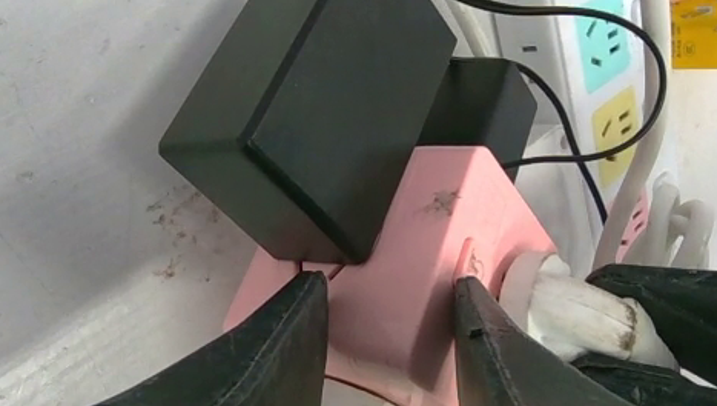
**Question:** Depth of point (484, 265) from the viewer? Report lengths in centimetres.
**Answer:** 15.5

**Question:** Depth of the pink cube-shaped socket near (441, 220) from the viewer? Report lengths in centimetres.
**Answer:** 15.0

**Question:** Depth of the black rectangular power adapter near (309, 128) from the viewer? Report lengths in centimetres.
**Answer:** 14.1

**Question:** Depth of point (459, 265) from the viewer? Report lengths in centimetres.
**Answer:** 14.9

